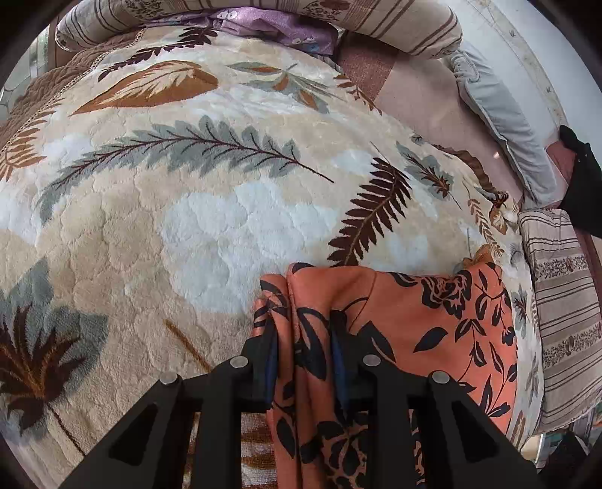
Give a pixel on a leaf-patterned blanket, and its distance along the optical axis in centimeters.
x=196, y=210, 13.2 centimeters

